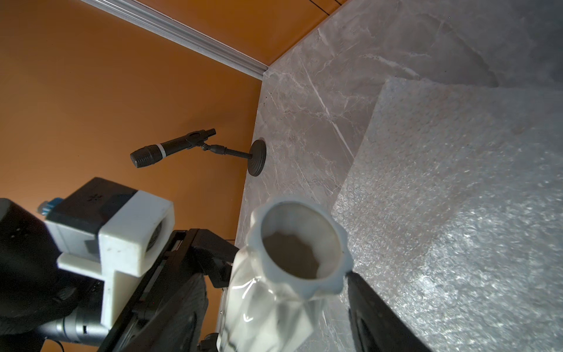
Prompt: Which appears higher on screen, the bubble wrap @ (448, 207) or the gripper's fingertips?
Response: the bubble wrap @ (448, 207)

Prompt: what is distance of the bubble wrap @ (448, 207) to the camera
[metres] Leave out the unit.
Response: 0.209

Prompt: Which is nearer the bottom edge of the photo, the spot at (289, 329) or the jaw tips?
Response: the spot at (289, 329)

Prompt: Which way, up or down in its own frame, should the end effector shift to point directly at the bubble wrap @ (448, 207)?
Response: down

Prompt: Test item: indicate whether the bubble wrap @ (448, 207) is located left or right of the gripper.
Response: right

